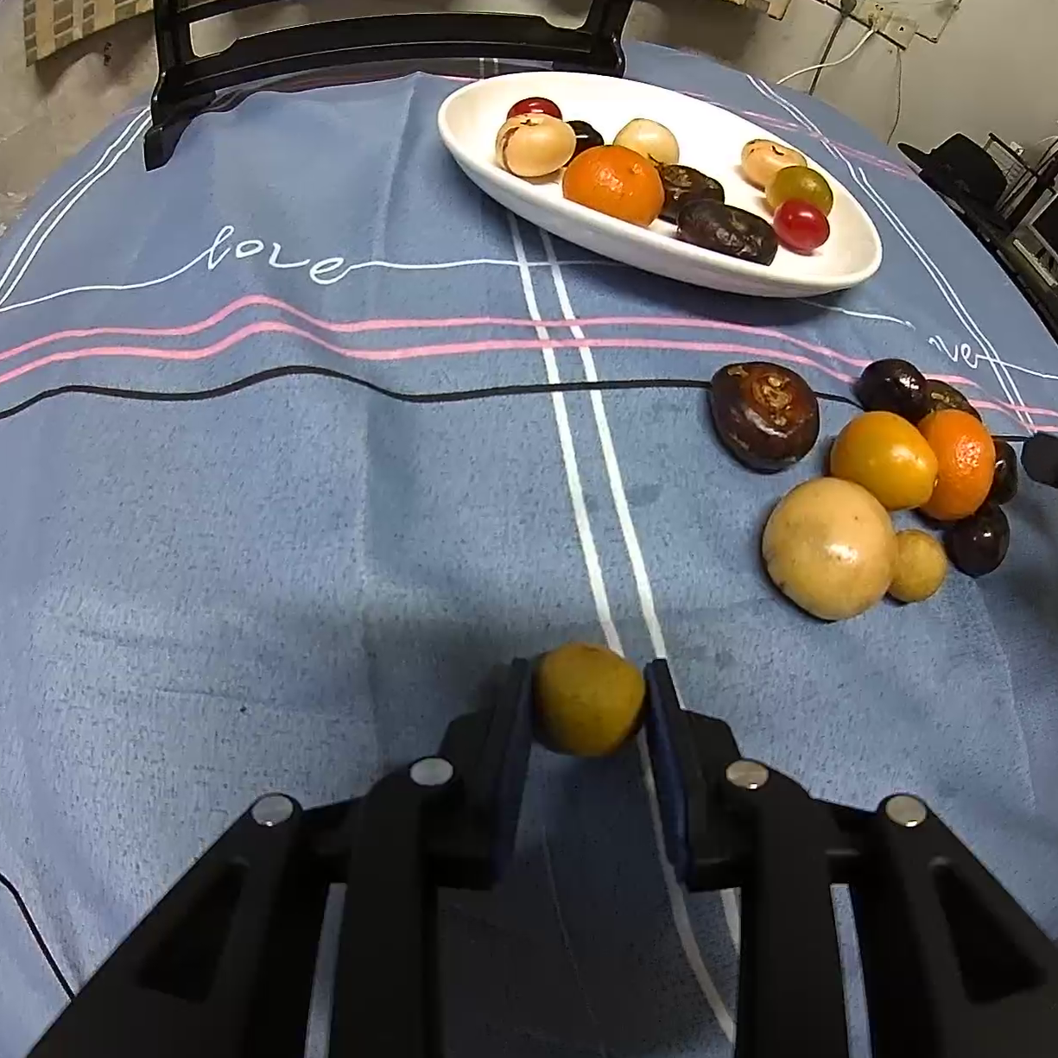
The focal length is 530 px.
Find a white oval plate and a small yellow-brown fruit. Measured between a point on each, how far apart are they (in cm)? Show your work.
White oval plate: at (673, 257), depth ≈ 17.8 cm
Small yellow-brown fruit: at (586, 694), depth ≈ 10.4 cm
Gap across the image ≈ 14.1 cm
Depth gap = 17.8 − 10.4 = 7.4 cm
Total distance = √(gap across the image² + depth gap²) = √(14.1² + 7.4²) = 15.9 cm
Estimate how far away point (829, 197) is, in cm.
24.3
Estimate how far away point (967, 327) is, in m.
0.281
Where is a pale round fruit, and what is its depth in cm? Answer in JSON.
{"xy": [829, 547], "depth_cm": 14.5}
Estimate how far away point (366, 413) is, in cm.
14.8
